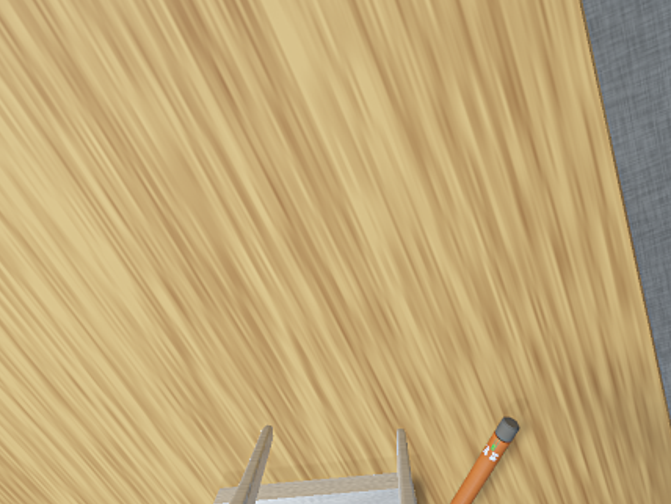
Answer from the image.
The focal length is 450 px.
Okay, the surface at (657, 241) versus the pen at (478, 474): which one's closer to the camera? pen at (478, 474)
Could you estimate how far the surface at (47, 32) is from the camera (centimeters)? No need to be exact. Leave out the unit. 21
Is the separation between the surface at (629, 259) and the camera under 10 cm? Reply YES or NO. NO
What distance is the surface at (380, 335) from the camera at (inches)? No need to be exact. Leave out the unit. 9
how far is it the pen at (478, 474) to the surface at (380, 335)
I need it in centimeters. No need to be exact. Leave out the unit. 11
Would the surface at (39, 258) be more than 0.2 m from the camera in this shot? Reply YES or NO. YES
